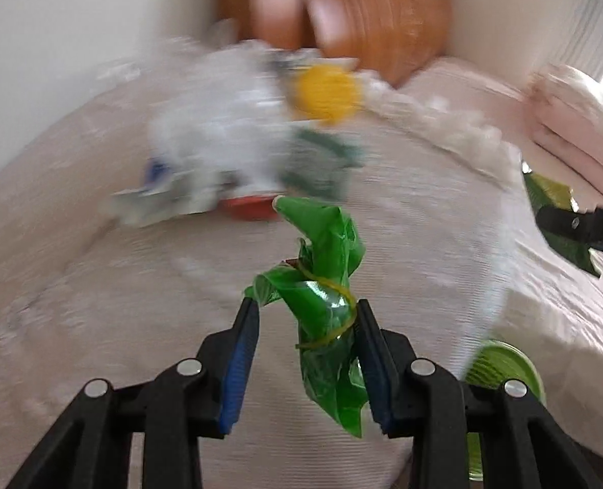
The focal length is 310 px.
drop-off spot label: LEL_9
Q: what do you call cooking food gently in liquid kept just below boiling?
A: simmering
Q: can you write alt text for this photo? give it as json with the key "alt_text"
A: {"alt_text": "a black robot gripper in front of a pale fabric surface, with a blurry pile of plastic packaging in the background"}
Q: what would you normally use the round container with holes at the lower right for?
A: a basket like that is normally used for holding or storing small things.
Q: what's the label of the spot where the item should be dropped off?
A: LEL_9
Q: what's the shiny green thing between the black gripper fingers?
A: it's a crumpled green plastic wrapper with a yellow band around it.
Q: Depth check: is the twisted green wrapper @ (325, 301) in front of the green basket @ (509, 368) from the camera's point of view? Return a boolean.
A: True
